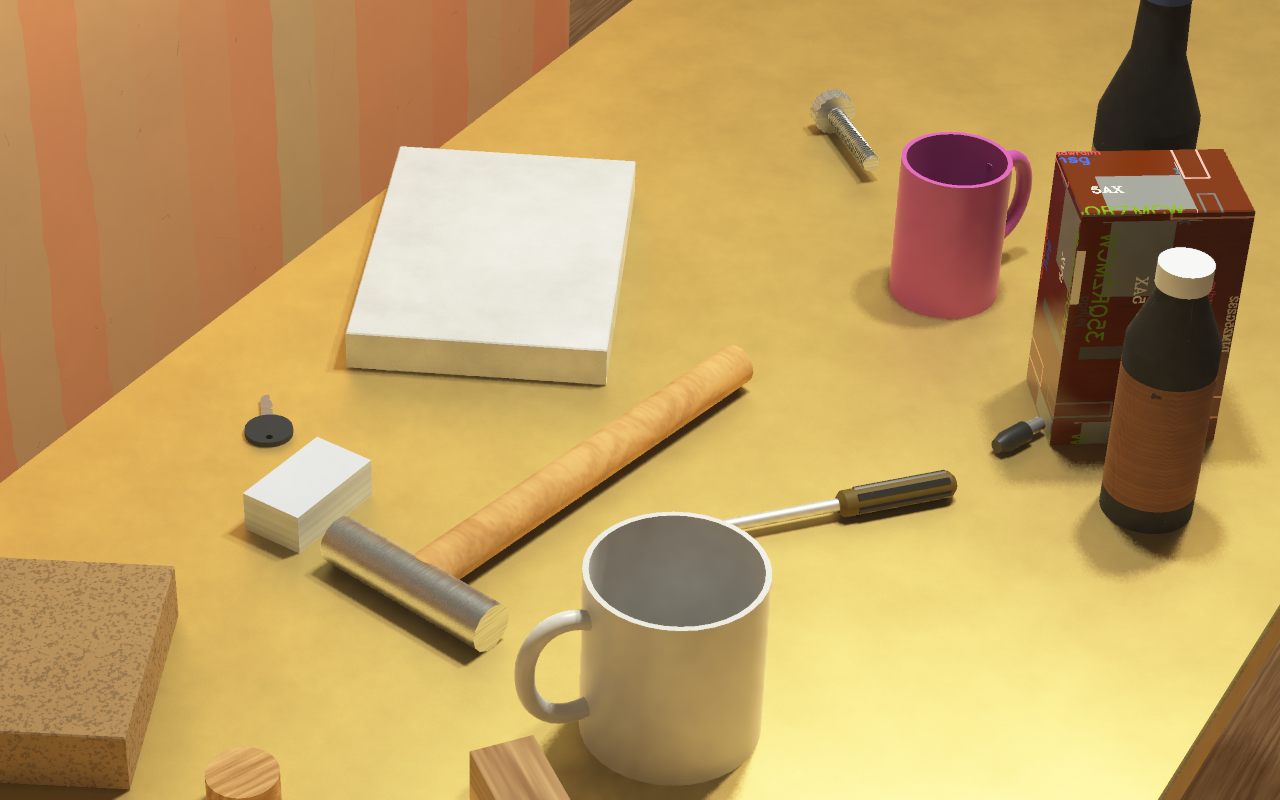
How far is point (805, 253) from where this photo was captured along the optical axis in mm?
1752

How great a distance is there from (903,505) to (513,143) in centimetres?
45.5

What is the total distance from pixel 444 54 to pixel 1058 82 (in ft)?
1.860

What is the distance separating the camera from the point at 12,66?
70.80 inches

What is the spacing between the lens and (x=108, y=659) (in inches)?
53.71

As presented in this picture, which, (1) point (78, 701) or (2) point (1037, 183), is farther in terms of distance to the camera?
(2) point (1037, 183)

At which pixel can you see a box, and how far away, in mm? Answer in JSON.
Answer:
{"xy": [1118, 267], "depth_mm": 1524}

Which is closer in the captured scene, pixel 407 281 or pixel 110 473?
pixel 110 473

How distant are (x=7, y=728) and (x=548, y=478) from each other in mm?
333

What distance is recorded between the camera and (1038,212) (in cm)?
180.1

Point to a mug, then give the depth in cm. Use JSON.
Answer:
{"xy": [954, 222], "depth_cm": 165.6}

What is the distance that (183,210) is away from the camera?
2021 mm

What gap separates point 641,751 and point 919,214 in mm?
457

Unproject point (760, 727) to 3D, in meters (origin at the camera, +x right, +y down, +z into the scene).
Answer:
(0.060, 0.162, 1.379)

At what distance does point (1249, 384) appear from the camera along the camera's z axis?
1648 millimetres

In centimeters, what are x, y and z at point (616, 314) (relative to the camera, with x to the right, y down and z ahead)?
(-1.4, -5.2, 168.6)

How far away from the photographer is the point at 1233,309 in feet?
5.075

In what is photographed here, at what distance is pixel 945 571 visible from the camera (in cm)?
149.4

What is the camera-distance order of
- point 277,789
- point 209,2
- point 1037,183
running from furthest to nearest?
point 209,2
point 1037,183
point 277,789
